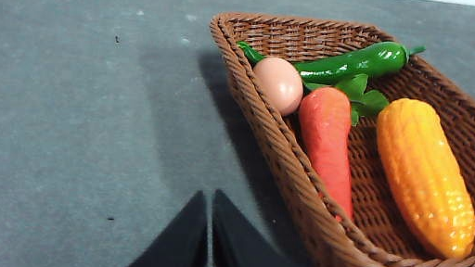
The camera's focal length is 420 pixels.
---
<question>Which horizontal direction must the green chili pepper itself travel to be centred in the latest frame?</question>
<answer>left</answer>
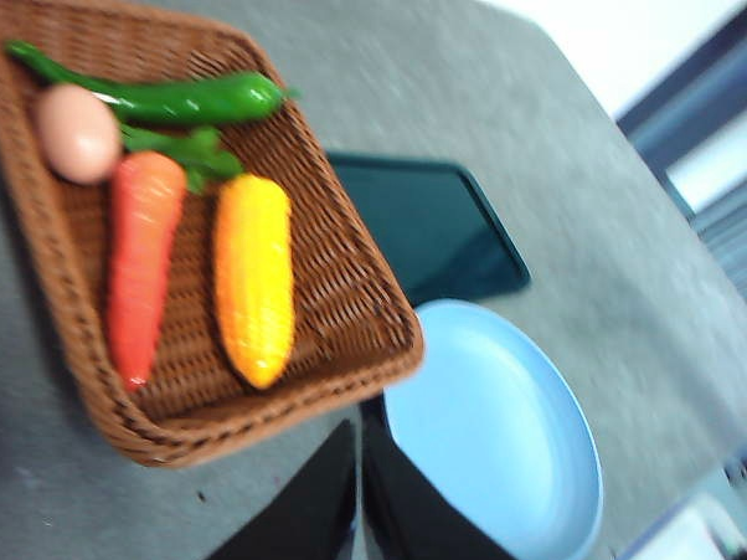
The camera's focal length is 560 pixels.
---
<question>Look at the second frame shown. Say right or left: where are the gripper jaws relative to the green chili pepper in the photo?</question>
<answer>right</answer>
